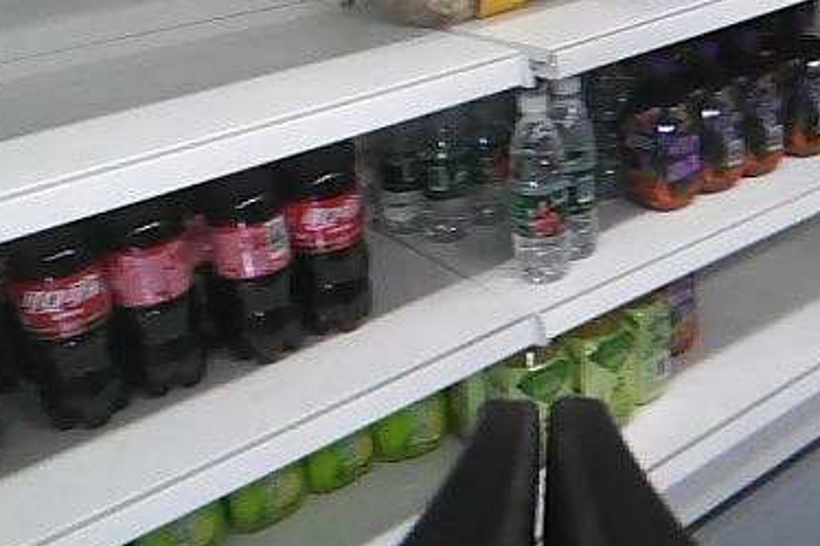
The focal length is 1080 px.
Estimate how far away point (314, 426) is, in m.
1.033
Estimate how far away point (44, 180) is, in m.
0.822
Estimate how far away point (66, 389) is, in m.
1.010
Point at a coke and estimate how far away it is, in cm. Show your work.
Position in the image: (323, 209)
Opposite edges: (293, 241), (361, 234)
Apparent size = √((361 - 293)² + (241 - 234)²) = 68 px
Physical size ≈ 6.9 cm
Depth = focal length × physical size / apparent size = 1080 × 6.9 / 68 = 109.6 cm
